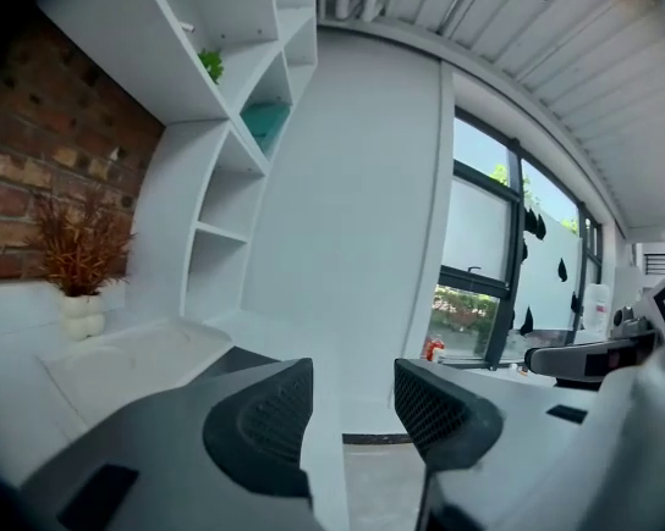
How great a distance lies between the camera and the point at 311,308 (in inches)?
29.52

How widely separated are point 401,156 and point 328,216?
47.9cm

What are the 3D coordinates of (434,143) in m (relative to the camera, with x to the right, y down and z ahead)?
(0.537, -0.675, 0.807)

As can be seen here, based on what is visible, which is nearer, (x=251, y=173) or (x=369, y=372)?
(x=251, y=173)

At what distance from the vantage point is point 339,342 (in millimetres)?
769

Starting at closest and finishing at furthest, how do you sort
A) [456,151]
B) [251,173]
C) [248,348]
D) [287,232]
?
[248,348], [251,173], [287,232], [456,151]

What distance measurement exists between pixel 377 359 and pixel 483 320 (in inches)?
41.39

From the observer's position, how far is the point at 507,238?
3.721 feet

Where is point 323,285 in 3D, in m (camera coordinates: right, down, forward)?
(-0.038, 0.080, 0.754)

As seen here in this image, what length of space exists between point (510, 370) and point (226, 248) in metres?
2.119

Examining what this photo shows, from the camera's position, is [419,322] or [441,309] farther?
[441,309]

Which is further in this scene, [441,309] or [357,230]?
[441,309]

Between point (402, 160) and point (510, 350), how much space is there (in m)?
1.853

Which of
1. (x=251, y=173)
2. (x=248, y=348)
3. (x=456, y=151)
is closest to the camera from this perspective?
(x=248, y=348)

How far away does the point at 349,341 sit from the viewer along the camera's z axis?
0.774m

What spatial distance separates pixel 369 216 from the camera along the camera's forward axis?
0.772 meters

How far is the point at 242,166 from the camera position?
1.844 feet

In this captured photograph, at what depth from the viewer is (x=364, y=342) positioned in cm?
78.4

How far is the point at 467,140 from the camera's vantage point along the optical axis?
1133 mm

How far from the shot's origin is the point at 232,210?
61.0cm

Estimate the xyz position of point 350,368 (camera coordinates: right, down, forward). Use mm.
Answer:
(74, 473, 779)

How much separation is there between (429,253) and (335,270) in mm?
462

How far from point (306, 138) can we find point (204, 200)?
1.605ft
